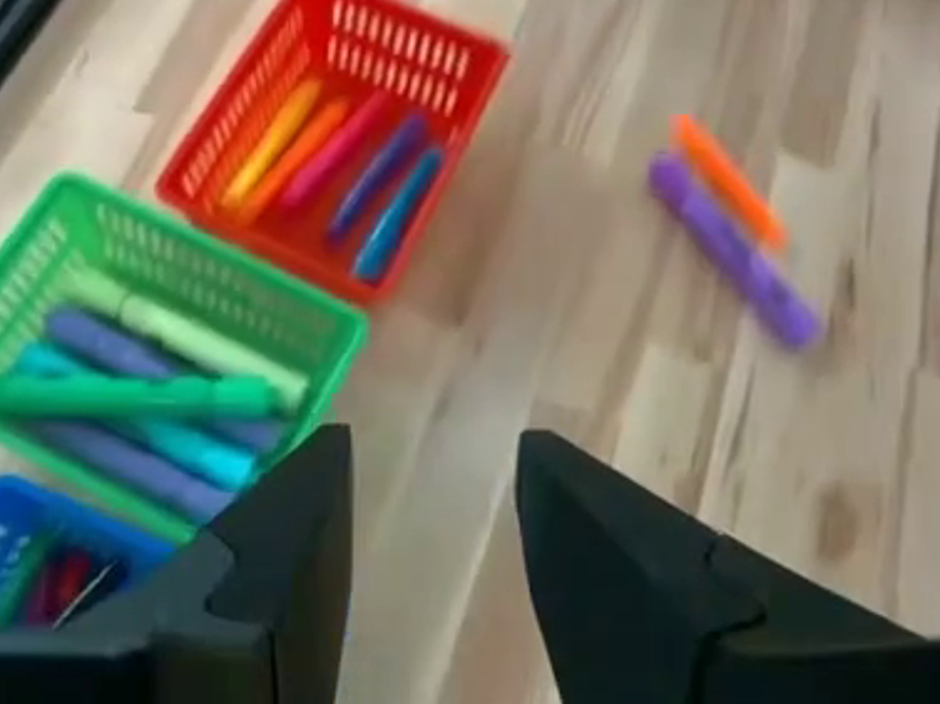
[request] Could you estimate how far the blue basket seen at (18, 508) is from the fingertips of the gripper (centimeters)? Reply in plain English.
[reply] The blue basket seen at (18, 508) lies roughly 25.4 cm from the fingertips.
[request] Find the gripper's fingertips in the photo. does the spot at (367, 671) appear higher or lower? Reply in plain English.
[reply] In the photo, the spot at (367, 671) appears lower than the gripper's fingertips.
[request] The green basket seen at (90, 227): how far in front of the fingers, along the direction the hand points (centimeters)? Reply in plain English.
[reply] The green basket seen at (90, 227) lies ahead of the gripper tips, along the gripper axis, by 26.1 cm.
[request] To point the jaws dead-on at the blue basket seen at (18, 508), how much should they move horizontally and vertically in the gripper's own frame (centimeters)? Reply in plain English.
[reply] The alignment correction needed for the blue basket seen at (18, 508) in the end effector's frame is 14.9 cm to the left and 11.5 cm down.
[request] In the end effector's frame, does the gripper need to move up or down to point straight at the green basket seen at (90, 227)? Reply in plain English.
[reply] In the gripper frame, the vertical direction toward the green basket seen at (90, 227) is down.
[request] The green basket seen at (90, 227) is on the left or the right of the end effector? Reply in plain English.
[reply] In this image, the green basket seen at (90, 227) sits on the gripper's left.
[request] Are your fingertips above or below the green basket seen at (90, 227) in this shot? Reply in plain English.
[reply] In the shot, the fingertips are below the green basket seen at (90, 227).
